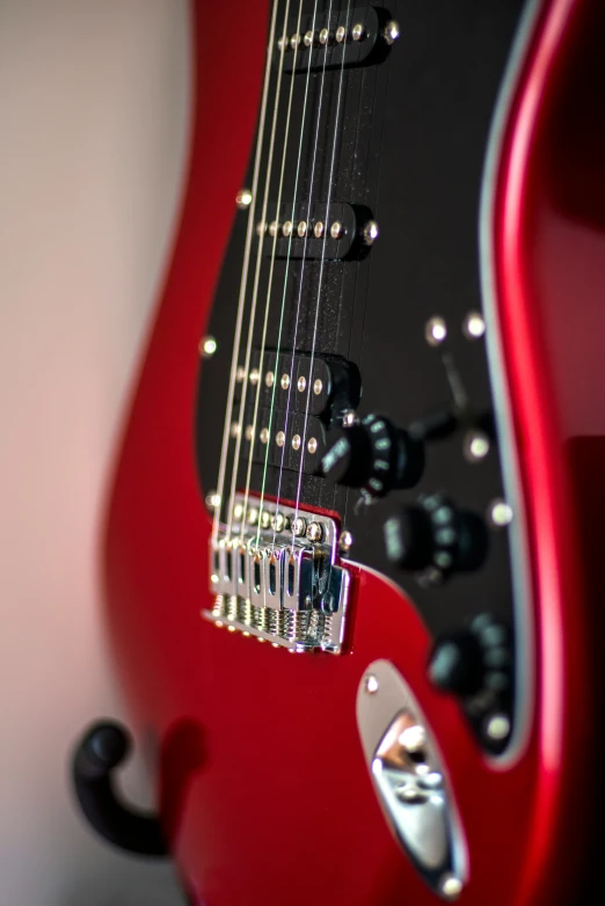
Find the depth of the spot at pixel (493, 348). 42.7 cm
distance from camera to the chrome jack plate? 45.4 cm
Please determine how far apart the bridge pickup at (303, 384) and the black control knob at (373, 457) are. 5.9 cm
